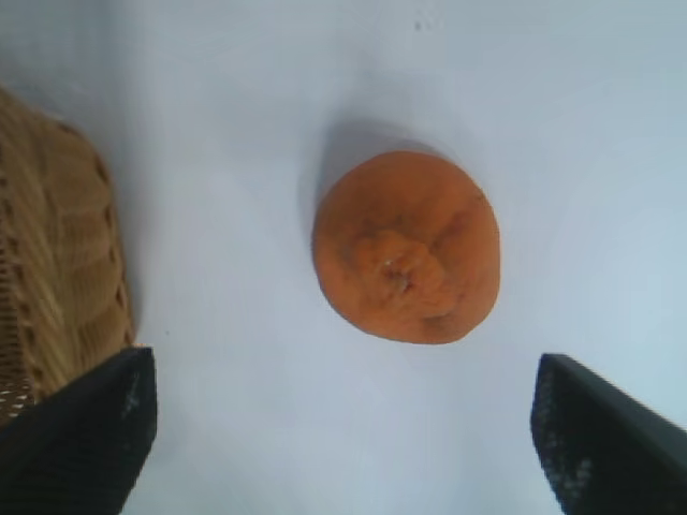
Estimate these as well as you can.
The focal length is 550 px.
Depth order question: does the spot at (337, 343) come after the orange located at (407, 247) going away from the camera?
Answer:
Yes
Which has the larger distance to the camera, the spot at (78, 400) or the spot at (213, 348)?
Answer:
spot at (213, 348)
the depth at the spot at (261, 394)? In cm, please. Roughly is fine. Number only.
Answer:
29
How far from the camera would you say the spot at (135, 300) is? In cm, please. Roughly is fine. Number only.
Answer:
29
